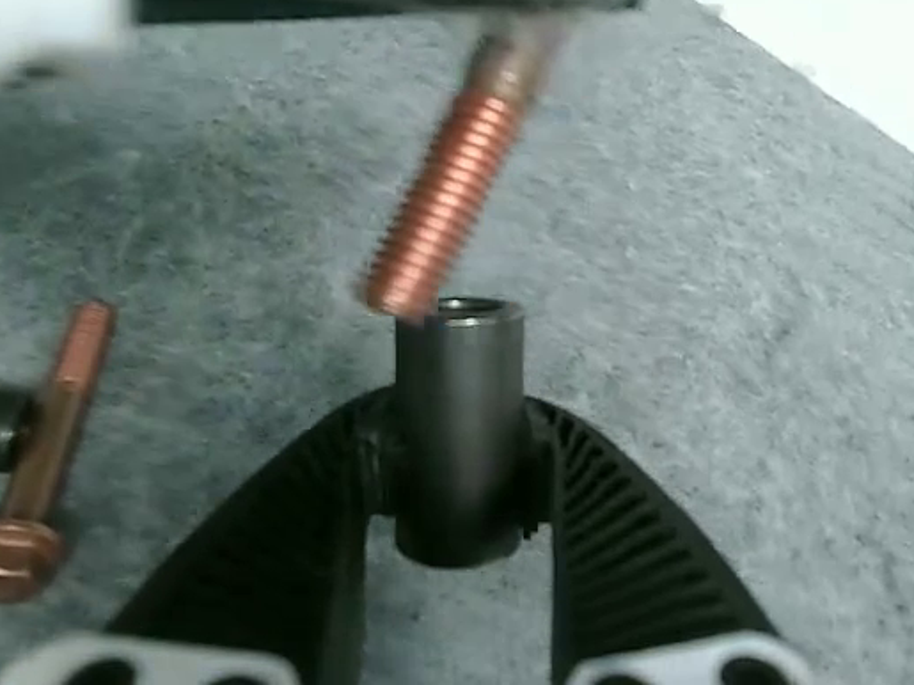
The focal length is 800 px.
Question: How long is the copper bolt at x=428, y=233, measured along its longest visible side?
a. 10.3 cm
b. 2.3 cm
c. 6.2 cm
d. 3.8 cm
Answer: d

